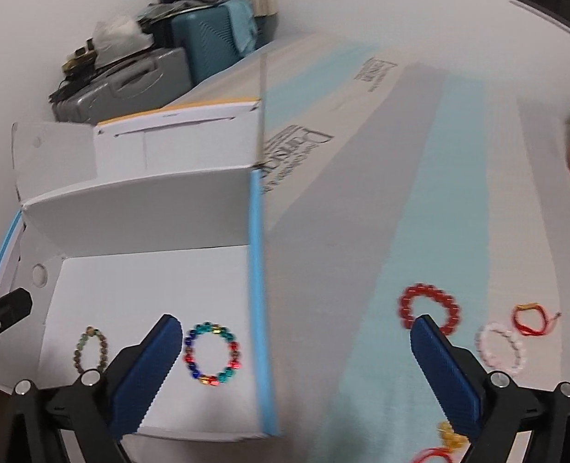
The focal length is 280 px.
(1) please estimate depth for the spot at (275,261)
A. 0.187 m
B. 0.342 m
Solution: B
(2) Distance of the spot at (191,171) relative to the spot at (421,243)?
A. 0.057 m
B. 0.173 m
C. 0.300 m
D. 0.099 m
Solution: C
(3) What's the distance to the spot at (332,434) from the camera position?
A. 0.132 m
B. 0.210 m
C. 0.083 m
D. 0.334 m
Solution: B
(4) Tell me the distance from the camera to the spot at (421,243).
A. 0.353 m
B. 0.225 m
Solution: A
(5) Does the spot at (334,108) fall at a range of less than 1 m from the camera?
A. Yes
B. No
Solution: A
